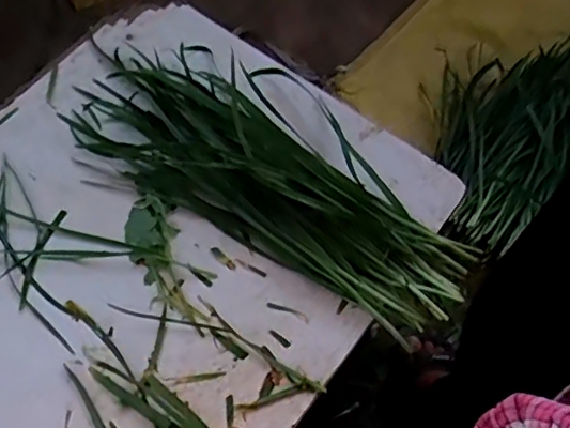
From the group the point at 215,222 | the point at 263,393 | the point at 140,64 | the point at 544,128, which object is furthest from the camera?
the point at 544,128

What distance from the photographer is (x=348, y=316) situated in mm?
488

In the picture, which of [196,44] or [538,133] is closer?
[196,44]

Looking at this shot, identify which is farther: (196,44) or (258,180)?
(196,44)

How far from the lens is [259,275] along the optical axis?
0.50 metres

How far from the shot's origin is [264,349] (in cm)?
47.7

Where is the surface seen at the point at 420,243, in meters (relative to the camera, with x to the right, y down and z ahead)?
(0.110, 0.024, 0.492)

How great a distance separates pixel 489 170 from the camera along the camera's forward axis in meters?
0.80

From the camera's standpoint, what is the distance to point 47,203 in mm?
528

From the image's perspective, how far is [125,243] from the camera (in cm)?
51.2

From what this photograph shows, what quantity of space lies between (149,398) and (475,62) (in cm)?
68.8

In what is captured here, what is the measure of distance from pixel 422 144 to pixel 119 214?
0.49 metres

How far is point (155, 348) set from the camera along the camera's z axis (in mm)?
475

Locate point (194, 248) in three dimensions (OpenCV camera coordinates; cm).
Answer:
(-7.7, 2.9, 51.4)

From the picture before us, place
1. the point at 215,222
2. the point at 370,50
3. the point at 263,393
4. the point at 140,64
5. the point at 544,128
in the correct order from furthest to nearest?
the point at 370,50, the point at 544,128, the point at 140,64, the point at 215,222, the point at 263,393

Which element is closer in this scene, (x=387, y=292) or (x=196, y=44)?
(x=387, y=292)

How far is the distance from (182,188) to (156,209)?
0.03 m

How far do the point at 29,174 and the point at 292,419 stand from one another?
1.019 ft

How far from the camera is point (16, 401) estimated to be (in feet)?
1.50

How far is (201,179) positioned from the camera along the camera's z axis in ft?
1.70

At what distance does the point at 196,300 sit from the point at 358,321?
132 mm

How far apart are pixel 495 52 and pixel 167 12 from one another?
20.47 inches

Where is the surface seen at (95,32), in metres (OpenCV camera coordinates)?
(-0.188, -0.180, 0.604)
